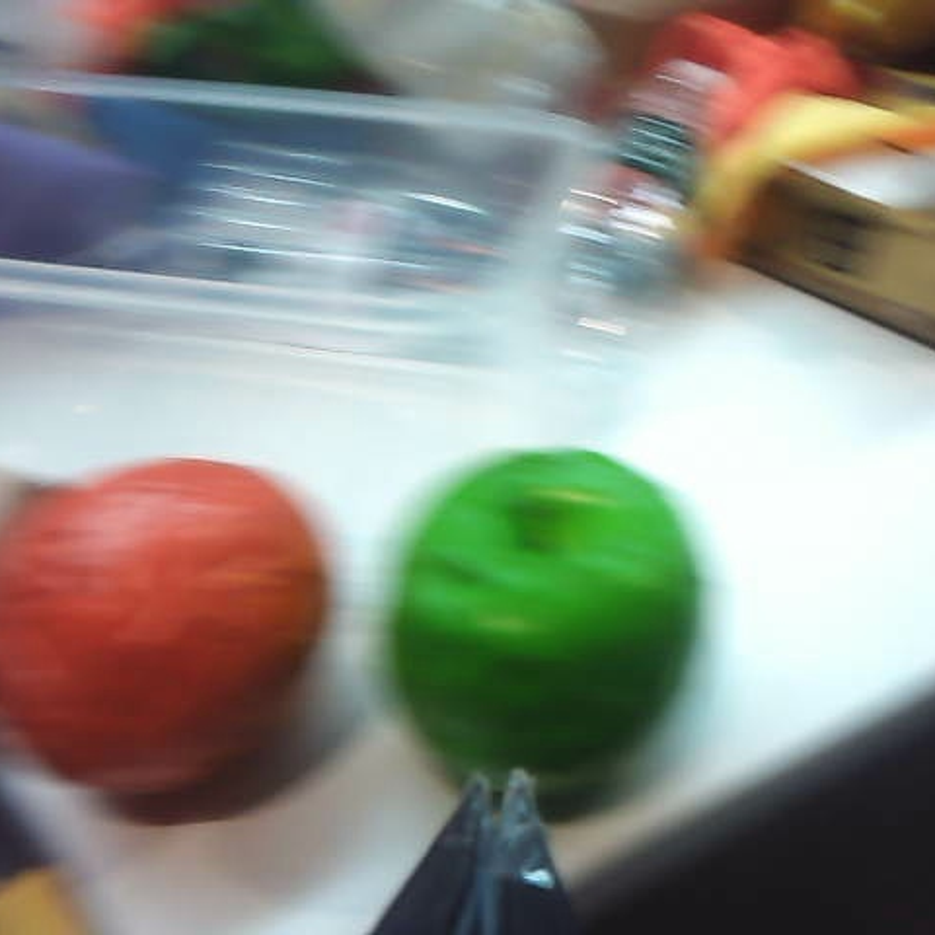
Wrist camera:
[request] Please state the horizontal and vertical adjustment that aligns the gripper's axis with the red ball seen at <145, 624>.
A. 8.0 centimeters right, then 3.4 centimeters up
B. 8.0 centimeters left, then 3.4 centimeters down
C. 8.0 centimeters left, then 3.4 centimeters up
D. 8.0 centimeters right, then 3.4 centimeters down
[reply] B
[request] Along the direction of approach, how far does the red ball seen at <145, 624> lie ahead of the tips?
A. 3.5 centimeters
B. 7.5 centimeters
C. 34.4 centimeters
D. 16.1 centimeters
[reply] B
